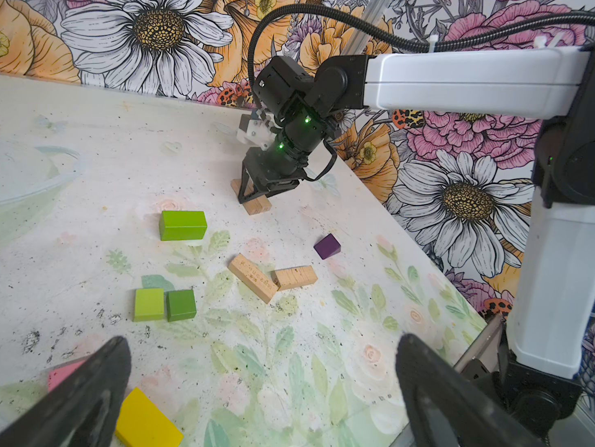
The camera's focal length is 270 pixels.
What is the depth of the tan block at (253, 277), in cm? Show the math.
Real size ≈ 7.4 cm
Edges: (233, 259), (273, 295)
Size in pixels = √((273 - 233)² + (295 - 259)²) = 54 px
Depth = focal length × real size / size in pixels = 270 × 7.4 / 54 = 37.0 cm
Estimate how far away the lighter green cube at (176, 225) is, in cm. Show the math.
Real size ≈ 6.4 cm
Edges: (159, 225), (207, 225)
Size in pixels = 207 - 159 = 48 px
Depth = focal length × real size / size in pixels = 270 × 6.4 / 48 = 36.0 cm
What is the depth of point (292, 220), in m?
0.539
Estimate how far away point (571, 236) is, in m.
0.274
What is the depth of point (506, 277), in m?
0.615
